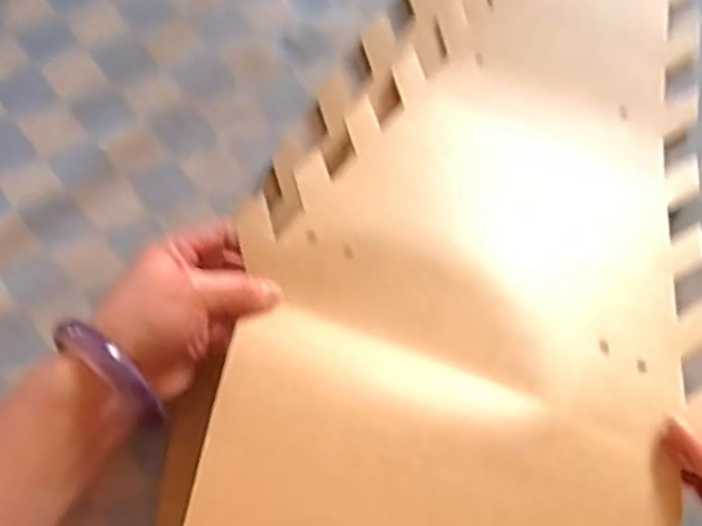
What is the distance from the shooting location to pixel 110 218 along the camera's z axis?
48.2 cm

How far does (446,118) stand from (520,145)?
49 millimetres

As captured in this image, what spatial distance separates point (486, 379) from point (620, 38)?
0.274 m

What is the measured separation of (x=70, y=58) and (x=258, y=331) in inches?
9.66

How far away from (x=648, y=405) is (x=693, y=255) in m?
0.114

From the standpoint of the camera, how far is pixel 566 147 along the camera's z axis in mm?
481

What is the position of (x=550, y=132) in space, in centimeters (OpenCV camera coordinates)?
(12.8, -8.2, 48.6)

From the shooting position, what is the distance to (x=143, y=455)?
42.9cm

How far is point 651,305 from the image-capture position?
0.426 m

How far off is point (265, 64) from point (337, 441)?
0.879ft

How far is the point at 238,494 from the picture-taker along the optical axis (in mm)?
349

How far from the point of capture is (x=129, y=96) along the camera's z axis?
50.3 centimetres

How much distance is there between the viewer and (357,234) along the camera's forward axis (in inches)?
16.96

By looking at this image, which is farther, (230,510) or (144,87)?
(144,87)

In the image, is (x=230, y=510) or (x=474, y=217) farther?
(x=474, y=217)

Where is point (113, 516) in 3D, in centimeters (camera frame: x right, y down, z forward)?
(-13.5, 14.6, 42.1)

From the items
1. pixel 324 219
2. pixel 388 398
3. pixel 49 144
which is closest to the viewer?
pixel 388 398

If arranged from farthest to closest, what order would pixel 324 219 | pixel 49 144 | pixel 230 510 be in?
pixel 49 144
pixel 324 219
pixel 230 510

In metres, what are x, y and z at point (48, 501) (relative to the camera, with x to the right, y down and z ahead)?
(-0.140, 0.112, 0.343)

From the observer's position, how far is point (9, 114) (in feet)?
1.632

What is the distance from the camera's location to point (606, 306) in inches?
16.47

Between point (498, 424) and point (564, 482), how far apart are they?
0.043 metres
